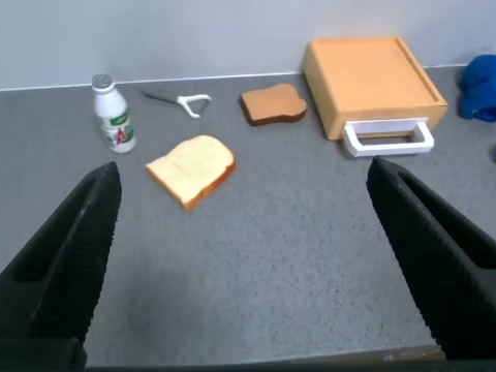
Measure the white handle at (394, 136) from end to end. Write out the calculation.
Physical span: about 15.3 cm
Edges: (344, 139), (431, 135)
Apparent span = sqrt((431 - 344)^2 + (139 - 135)^2) = 87 px
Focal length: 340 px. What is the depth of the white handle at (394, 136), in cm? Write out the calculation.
Depth = focal length * physical span / apparent span = 340 * 15.3 / 87 = 59.8 cm
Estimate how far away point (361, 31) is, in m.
0.680
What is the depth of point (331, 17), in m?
0.650
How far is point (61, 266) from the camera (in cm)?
7.6
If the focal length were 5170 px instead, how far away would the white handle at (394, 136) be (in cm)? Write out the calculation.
Depth = focal length * physical span / apparent span = 5170 * 15.3 / 87 = 909.2 cm
